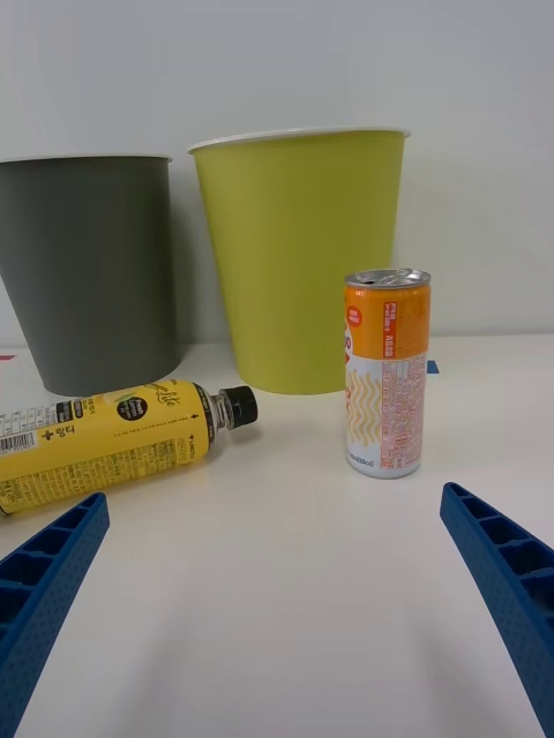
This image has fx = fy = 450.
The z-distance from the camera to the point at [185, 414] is 313 millimeters.
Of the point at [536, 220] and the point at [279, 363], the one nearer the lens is the point at [279, 363].
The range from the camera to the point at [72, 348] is 464 millimeters.
